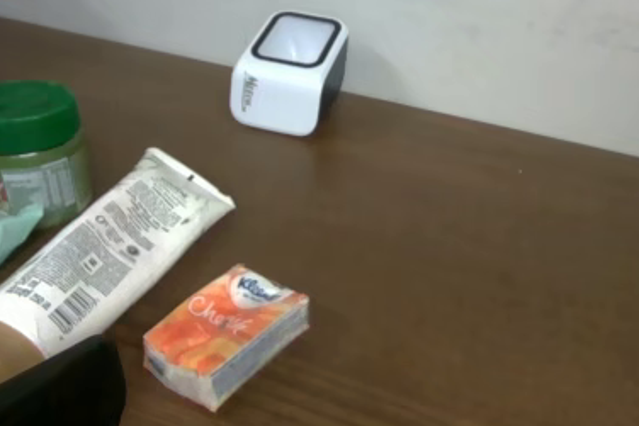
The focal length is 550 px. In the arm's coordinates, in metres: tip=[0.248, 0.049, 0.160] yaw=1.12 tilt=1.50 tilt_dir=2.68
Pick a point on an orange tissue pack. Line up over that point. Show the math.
Orange tissue pack: at (228, 328)
Spot straight below the gripper: below the image
Error right in the image ≈ -0.072 m
Error up in the image ≈ 0.143 m
Image right, in the arm's axes = (cos(yaw), sin(yaw)) = (cos(1.12), sin(1.12)) = (0.436, 0.900)
Image up, in the arm's axes = (-sin(yaw), cos(yaw)) = (-0.900, 0.436)
Move = error right × image right + error up × image up = -0.072 × (0.436, 0.900) + 0.143 × (-0.900, 0.436) = (-0.160, -0.002) m
Goal = tip + move = (0.248, 0.049) + (-0.160, -0.002) = (0.088, 0.047) m
Distance to move = √((-0.160)² + (-0.002)²) = 0.160 m
Lined up to begin with (within 0.02 m)? 0.160 ≥ 0.02, so no
